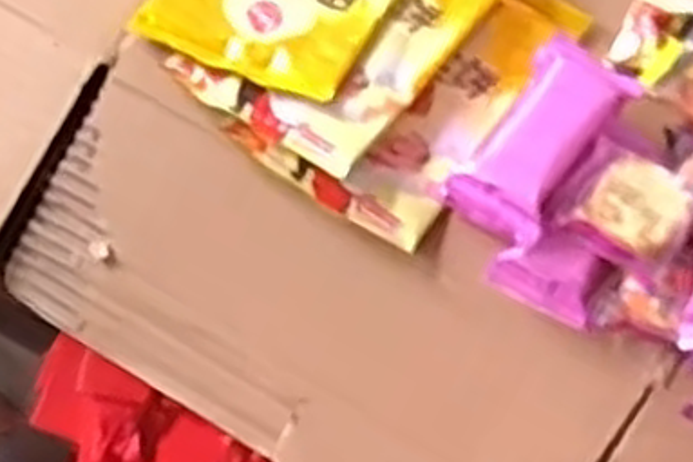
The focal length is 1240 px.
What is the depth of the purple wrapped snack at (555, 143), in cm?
53.4
